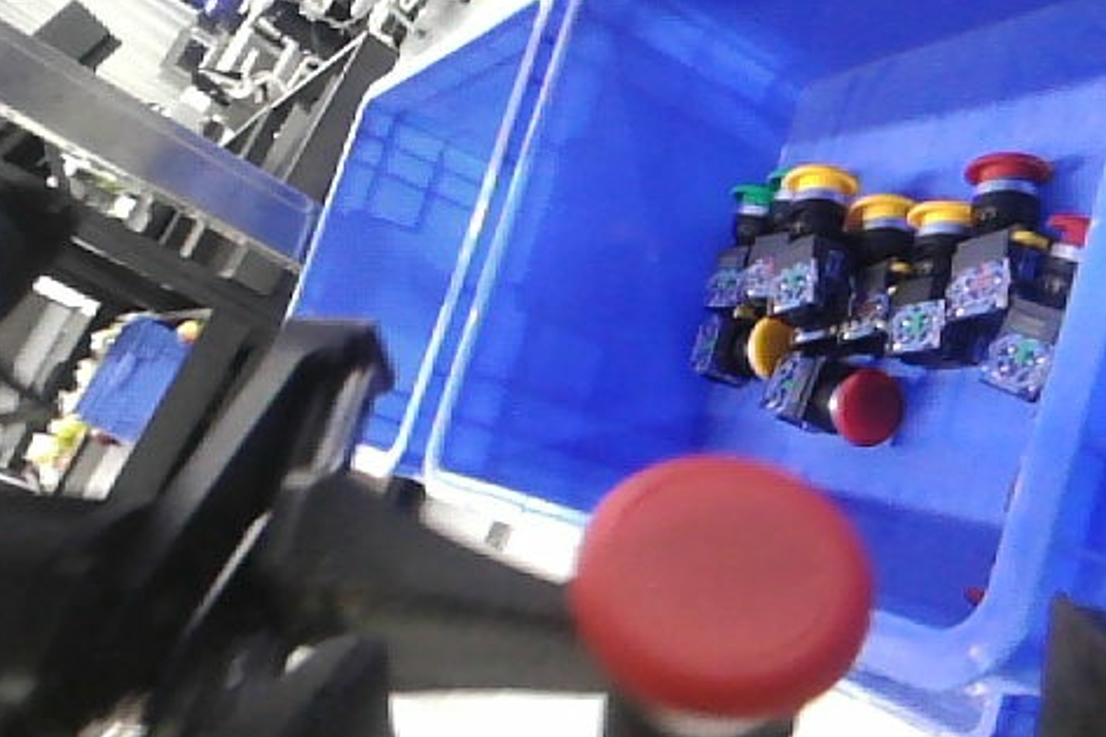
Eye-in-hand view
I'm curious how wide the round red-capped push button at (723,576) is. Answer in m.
~0.036 metres
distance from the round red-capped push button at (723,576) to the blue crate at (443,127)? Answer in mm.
~966 millimetres
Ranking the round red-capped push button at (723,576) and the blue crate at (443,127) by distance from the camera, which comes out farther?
The blue crate
